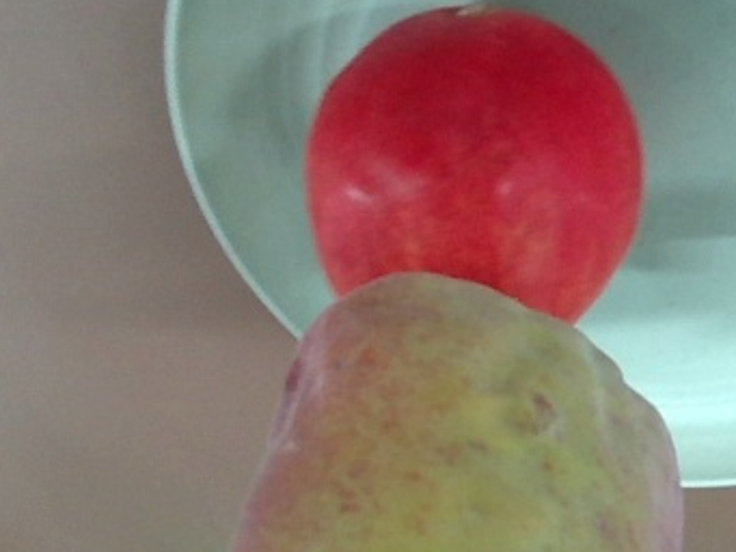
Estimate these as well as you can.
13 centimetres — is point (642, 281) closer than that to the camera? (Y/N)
N.

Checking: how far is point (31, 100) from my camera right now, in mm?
295 millimetres.

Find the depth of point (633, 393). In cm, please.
12.6 centimetres.

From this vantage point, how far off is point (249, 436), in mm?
403 millimetres.

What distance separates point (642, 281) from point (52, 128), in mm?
200 millimetres.

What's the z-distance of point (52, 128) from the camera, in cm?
30.0 centimetres.

